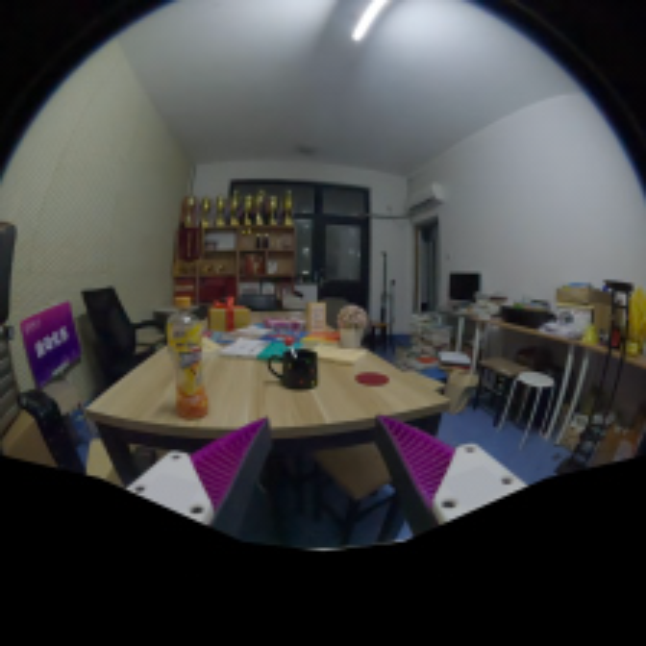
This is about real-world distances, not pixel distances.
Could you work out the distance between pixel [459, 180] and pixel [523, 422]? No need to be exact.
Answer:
2.9 metres.
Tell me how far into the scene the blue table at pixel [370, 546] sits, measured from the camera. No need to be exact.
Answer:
Not in view.
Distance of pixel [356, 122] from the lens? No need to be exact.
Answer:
2.3 metres.
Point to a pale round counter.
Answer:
Pale round counter not found.
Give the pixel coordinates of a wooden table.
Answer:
[275, 396]
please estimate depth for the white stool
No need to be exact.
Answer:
1.2 metres.
